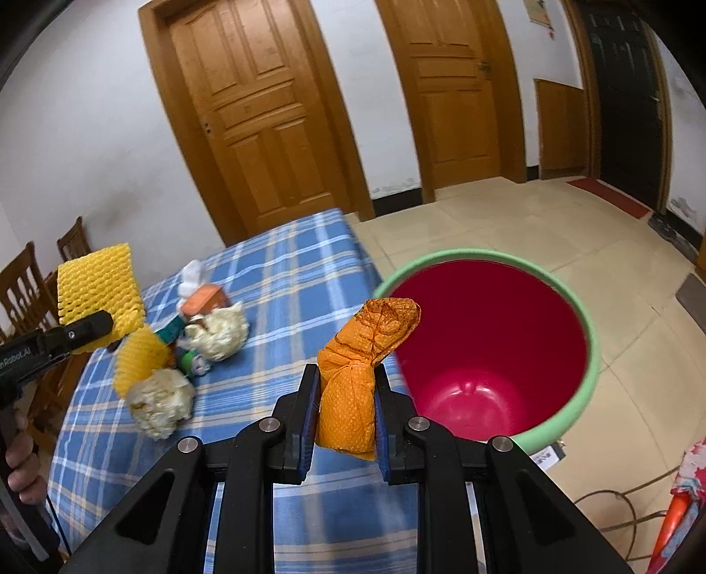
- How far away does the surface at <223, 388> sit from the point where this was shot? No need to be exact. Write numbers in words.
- twenty-three centimetres
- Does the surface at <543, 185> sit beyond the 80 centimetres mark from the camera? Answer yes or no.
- yes
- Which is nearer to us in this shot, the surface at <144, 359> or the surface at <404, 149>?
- the surface at <144, 359>
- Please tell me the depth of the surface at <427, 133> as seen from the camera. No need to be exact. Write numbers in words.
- one hundred fifty-eight centimetres
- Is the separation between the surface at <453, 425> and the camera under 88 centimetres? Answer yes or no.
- yes
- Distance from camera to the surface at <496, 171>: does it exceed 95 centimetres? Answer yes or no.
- yes
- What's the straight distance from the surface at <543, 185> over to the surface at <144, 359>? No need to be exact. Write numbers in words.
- two hundred forty-six centimetres
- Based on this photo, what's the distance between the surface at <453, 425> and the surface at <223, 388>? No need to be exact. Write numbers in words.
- thirty-four centimetres
